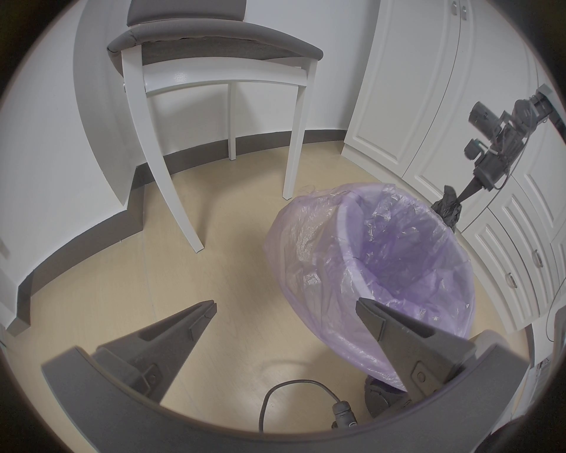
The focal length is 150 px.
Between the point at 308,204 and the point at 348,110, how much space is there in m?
1.20

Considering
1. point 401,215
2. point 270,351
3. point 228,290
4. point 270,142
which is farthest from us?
point 270,142

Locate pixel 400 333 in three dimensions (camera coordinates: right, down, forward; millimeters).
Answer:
(51, 46, 46)

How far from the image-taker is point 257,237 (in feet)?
1.36

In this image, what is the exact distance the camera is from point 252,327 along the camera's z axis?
271 mm

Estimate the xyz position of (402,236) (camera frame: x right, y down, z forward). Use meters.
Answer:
(0.206, 0.017, 0.220)

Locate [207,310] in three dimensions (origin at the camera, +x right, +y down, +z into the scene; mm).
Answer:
(-46, 51, 79)

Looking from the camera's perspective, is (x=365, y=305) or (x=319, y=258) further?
(x=319, y=258)

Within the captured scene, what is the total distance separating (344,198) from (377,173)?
0.76 m

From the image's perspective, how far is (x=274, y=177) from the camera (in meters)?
0.61

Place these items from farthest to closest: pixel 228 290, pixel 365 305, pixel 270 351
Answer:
pixel 228 290
pixel 270 351
pixel 365 305

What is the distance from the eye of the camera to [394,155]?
60.3cm

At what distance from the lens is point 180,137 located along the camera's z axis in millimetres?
491

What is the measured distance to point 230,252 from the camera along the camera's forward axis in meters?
0.38

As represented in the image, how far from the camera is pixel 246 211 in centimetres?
47.5

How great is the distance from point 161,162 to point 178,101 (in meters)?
0.47

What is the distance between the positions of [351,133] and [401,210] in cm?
76.0

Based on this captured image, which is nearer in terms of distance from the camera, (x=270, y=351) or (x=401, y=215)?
(x=401, y=215)

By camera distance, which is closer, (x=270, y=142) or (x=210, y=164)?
(x=210, y=164)

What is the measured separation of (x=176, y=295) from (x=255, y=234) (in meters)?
0.25

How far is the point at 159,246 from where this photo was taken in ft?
1.15

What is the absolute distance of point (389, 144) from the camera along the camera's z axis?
59.9 centimetres

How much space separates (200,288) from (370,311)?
344 millimetres
